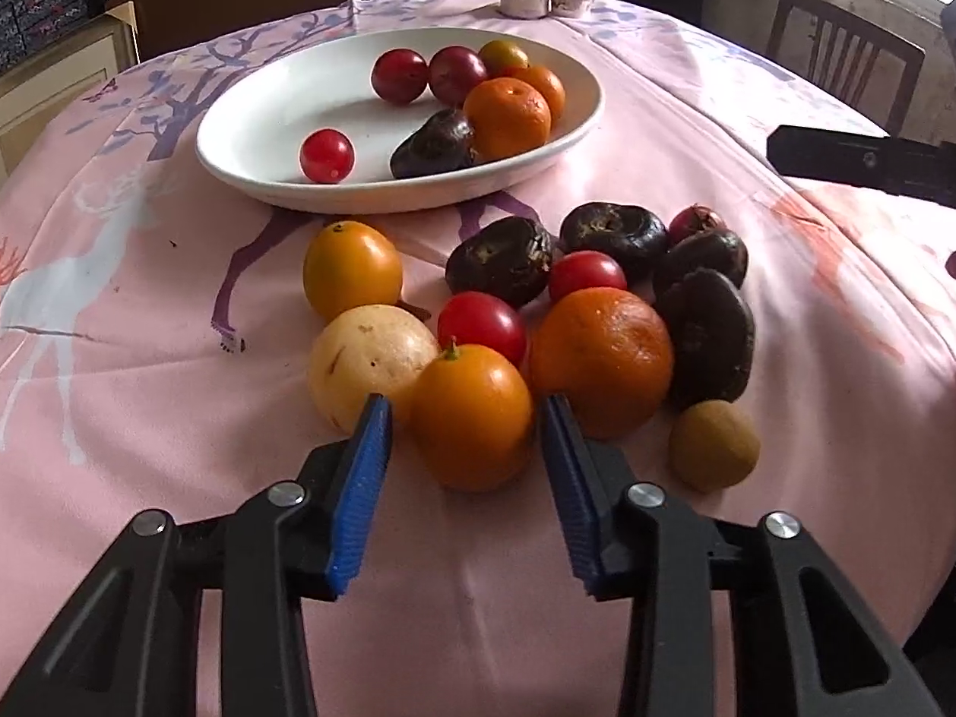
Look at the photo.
Determine whether the small orange at column 471, row 403 is narrower than 1 cm. True or false?
Answer:
False
how far between the small orange at column 471, row 403 and the plate at column 251, row 133
Round it. Tell me briefly.
Answer:
That's roughly 26 cm.
